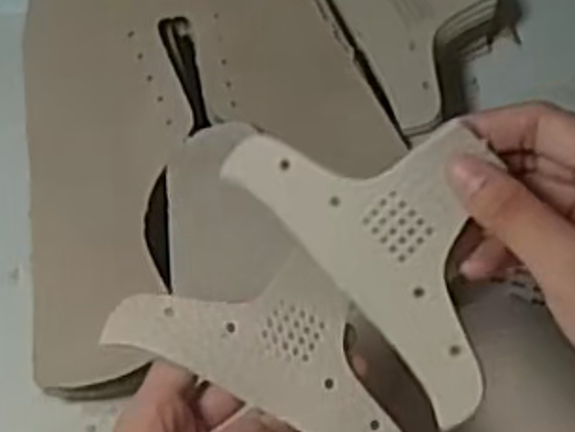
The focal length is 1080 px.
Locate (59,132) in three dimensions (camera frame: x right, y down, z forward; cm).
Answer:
(-11.0, -4.0, 52.5)

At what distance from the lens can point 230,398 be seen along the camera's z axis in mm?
417

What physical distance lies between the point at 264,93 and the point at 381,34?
7.0 centimetres

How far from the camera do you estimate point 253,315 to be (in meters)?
0.415

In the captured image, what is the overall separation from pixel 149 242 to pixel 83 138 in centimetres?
6.4

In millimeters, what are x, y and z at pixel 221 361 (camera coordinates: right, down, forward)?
(-25, 55, 412)

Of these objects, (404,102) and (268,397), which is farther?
(404,102)

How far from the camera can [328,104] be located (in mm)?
528

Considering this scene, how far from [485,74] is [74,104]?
22.3cm

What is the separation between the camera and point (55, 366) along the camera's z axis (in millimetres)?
494

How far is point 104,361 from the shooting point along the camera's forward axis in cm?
49.5

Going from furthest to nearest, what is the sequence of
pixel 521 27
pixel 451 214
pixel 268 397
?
pixel 521 27, pixel 268 397, pixel 451 214

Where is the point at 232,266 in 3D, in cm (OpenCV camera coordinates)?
(-2.5, 2.3, 49.2)

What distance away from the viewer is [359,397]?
41.5 centimetres

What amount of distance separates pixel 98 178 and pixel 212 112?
0.208ft

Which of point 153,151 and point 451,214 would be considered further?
point 153,151

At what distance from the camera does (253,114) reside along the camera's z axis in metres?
0.526

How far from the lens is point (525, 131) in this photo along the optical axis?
0.361 metres

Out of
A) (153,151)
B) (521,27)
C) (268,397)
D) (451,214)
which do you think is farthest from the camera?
(521,27)

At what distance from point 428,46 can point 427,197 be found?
7.76 inches

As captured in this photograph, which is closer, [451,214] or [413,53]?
[451,214]

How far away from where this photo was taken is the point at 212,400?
417mm

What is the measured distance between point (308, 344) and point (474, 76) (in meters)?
0.236
